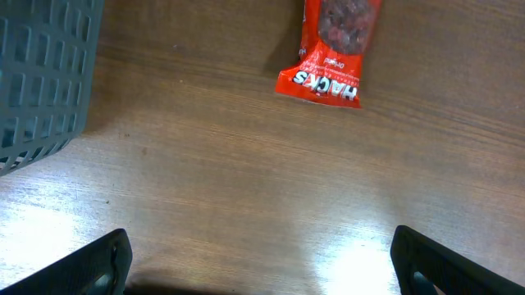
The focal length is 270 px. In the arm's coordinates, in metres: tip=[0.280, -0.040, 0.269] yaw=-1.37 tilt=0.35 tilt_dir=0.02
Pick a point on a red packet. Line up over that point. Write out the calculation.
Red packet: pixel (320, 81)
Spot straight below the gripper: (249, 149)
Gap right in the picture ≈ 0.090 m
Gap up in the picture ≈ 0.092 m
Picture right, in the arm's axes = (cos(yaw), sin(yaw)) = (cos(-1.37), sin(-1.37)) = (0.199, -0.980)
Picture up, in the arm's axes = (-sin(yaw), cos(yaw)) = (0.980, 0.199)
Move = gap right × picture right + gap up × picture up = 0.090 × (0.199, -0.980) + 0.092 × (0.980, 0.199) = (0.108, -0.070) m
Target = tip + move = (0.280, -0.040) + (0.108, -0.070) = (0.388, -0.110) m
Distance to move = √(0.108² + (-0.070)²) = 0.129 m
Lined up already (within 0.02 m)? 0.129 ≥ 0.02, so no
